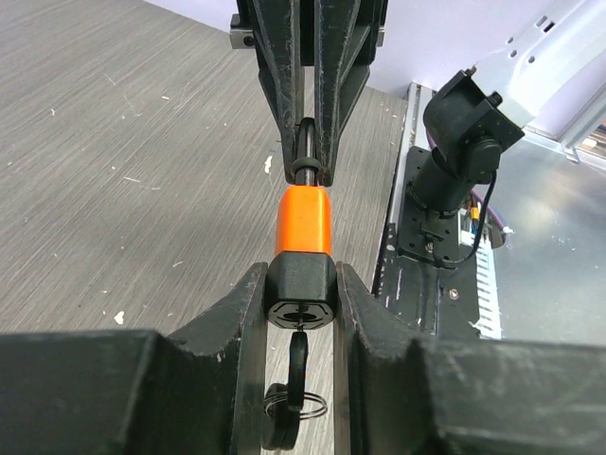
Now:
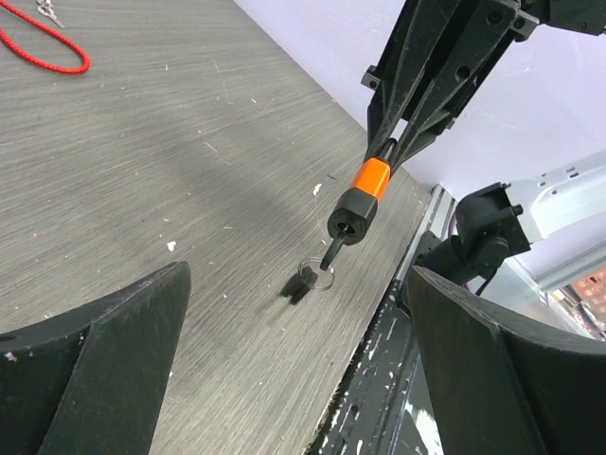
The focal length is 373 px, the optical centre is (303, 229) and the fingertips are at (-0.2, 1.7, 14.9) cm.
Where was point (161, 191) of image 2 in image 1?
[89, 260]
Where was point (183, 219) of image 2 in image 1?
[124, 280]
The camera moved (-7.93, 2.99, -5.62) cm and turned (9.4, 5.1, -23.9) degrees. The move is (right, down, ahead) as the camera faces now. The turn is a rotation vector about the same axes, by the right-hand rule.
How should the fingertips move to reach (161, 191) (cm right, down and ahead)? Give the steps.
Same point in image 1: (89, 260)
Lens distortion: small
With the camera's turn undone = (89, 260) rotated by (-9.4, -5.1, 23.9) degrees = (35, 221)
Parallax in x = 35 - 161 = -126 px
Pixels from centre = 35 - 303 = -268 px
Depth = (focal length * move right - pixels from centre * move ahead) / parallax = (373 * (-7.93) - (-268) * (-5.62)) / (-126) = (-2957.89 - 1506.16) / (-126) = -4464.05 / (-126) = 35.4 cm
Right of the camera = (x - centre x) * depth / focal length = (161 - 303) * 35.4 / 373 = -13.5 cm
Down from the camera = (y - centre y) * depth / focal length = (191 - 229) * 35.4 / 373 = -3.6 cm
Offset = (right, down, depth) - fingertips = (-13.5, -3.6, 35.4) - (-0.2, 1.7, 14.9) = (-13.3, -5.3, 20.5) cm
Between the fingers? no
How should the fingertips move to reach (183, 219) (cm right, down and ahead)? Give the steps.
Same point in image 1: (124, 280)
Lens distortion: small
With the camera's turn undone = (124, 280) rotated by (-9.4, -5.1, 23.9) degrees = (59, 256)
Parallax in x = 59 - 183 = -124 px
Pixels from centre = 59 - 303 = -244 px
Depth = (focal length * move right - pixels from centre * move ahead) / parallax = (373 * (-7.93) - (-244) * (-5.62)) / (-124) = (-2957.89 - 1371.28) / (-124) = -4329.17 / (-124) = 34.9 cm
Right of the camera = (x - centre x) * depth / focal length = (183 - 303) * 34.9 / 373 = -11.2 cm
Down from the camera = (y - centre y) * depth / focal length = (219 - 229) * 34.9 / 373 = -0.9 cm
Offset = (right, down, depth) - fingertips = (-11.2, -0.9, 34.9) - (-0.2, 1.7, 14.9) = (-11.0, -2.6, 20.0) cm
Between the fingers? no
